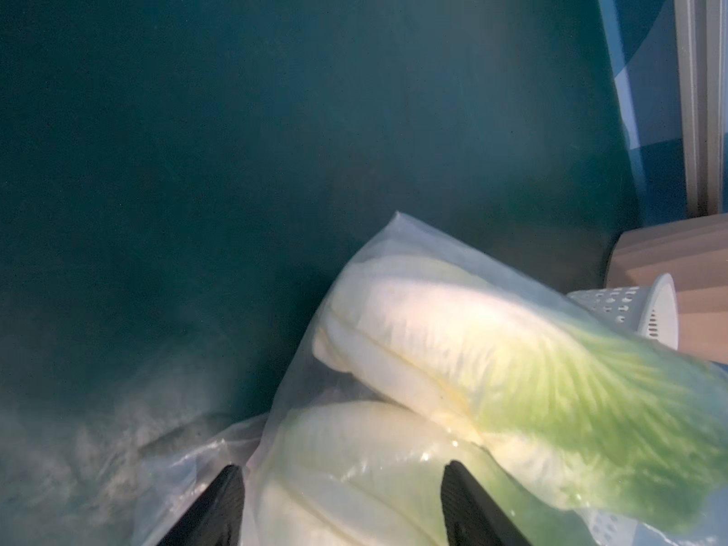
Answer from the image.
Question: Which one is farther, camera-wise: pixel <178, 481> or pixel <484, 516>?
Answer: Pixel <178, 481> is deeper.

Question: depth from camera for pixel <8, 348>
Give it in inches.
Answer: The depth is 3.6 inches.

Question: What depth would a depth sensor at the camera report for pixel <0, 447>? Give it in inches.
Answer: 3.6 inches.

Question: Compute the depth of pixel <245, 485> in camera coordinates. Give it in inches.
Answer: The depth is 5.2 inches.

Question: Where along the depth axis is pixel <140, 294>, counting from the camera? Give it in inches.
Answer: It's about 4.5 inches away.

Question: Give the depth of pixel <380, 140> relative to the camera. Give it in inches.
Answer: That's 7.4 inches.

